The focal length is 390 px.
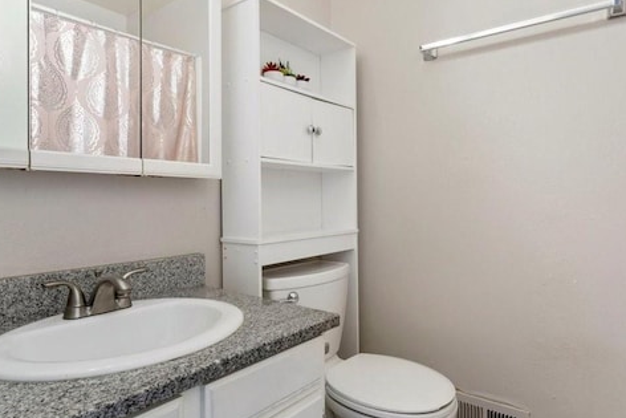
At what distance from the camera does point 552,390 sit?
4.27 ft

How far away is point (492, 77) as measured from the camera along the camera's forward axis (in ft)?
4.57

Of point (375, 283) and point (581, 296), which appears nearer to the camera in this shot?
point (581, 296)

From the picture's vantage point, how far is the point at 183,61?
1.18 m

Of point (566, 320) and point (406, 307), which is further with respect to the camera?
point (406, 307)

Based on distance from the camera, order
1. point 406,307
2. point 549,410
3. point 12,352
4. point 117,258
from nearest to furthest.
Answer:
1. point 12,352
2. point 117,258
3. point 549,410
4. point 406,307

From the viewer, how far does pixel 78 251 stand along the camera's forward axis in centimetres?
101

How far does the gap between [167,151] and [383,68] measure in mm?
1011

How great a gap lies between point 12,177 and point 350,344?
132 cm

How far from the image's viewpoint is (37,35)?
35.2 inches

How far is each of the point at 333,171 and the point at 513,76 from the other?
78 centimetres

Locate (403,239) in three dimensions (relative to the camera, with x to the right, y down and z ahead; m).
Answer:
(0.38, 0.13, 1.63)

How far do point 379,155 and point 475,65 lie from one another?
0.51 metres

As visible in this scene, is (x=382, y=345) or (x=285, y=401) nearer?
(x=285, y=401)

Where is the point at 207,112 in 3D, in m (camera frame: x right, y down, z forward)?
(-0.33, -0.30, 1.21)

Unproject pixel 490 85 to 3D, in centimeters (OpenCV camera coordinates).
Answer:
(65, -45, 140)

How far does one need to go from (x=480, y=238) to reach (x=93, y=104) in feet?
4.28

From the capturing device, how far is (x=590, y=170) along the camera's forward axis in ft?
4.02

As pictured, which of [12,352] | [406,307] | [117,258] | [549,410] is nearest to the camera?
[12,352]

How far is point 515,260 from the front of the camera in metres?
1.36

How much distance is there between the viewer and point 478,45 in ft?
4.65

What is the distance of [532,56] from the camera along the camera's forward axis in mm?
1314

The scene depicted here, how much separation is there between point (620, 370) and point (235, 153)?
1.41m
